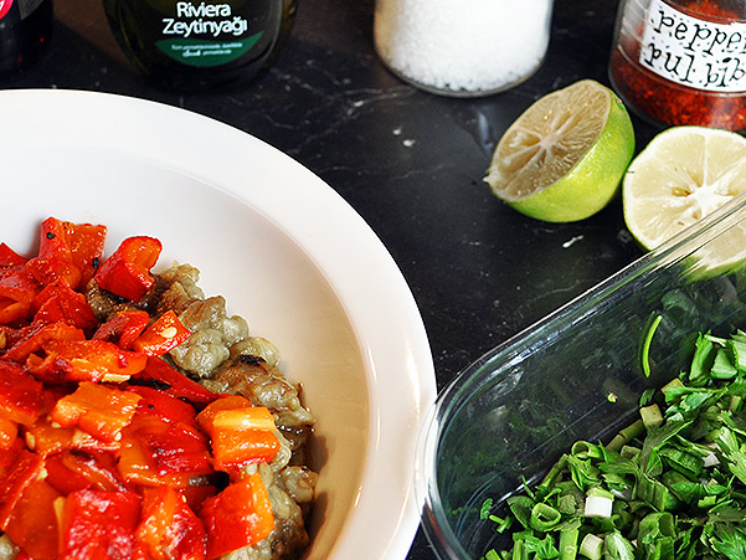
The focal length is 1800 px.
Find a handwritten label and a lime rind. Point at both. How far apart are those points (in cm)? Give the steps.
Handwritten label: at (714, 50), depth ~ 59.4 cm
Lime rind: at (564, 154), depth ~ 59.1 cm
Difference across the image ~ 6.1 cm
Depth difference = 59.4 - 59.1 = 0.3 cm
Total distance = sqrt(difference across the image**2 + depth difference**2) = sqrt(6.1**2 + 0.3**2) = 6.1 cm
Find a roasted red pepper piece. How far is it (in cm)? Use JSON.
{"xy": [174, 540], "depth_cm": 46.8}
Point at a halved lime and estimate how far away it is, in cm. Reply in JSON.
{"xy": [698, 191], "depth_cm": 57.9}
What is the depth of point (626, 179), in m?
0.586
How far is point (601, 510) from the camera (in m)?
0.509
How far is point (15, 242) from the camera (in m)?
0.564
